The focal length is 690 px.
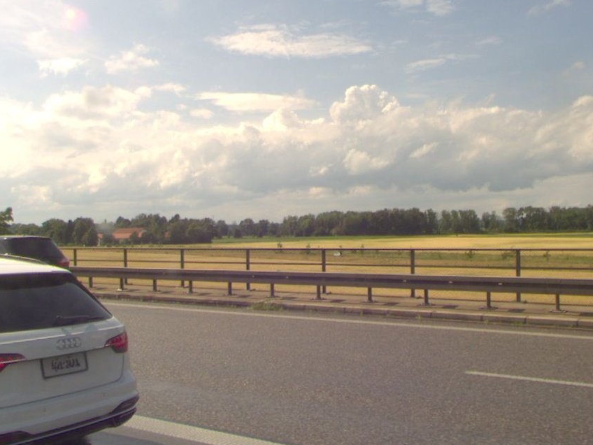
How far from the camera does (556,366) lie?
8.25 metres

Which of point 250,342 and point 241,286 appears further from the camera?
point 241,286

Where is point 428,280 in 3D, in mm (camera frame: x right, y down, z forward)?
(2698, 1165, 14278)

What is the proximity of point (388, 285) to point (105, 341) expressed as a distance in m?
10.9

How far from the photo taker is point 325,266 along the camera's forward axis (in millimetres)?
17066

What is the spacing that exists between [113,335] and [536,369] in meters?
5.52

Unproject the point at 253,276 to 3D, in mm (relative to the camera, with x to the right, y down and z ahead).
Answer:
(-1074, 1288, 16760)

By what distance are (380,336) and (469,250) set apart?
4954 millimetres

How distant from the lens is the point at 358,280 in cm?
1521

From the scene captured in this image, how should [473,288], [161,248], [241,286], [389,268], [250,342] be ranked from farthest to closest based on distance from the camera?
1. [161,248]
2. [241,286]
3. [389,268]
4. [473,288]
5. [250,342]

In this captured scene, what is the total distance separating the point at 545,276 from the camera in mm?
14186

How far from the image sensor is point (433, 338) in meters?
10.8

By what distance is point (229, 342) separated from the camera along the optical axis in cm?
1020

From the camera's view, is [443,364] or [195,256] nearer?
[443,364]

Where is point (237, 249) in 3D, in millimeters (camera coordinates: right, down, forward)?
(-1620, 704, 18526)

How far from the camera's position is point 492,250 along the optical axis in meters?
14.8

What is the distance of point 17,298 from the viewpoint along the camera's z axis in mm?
4658

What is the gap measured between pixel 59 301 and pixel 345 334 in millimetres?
6539

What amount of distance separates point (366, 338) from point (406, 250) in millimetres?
5514

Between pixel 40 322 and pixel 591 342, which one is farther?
pixel 591 342

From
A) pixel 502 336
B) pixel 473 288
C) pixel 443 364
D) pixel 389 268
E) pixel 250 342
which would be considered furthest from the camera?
pixel 389 268

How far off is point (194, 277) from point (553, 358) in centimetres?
1058

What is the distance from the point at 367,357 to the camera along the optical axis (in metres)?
8.93
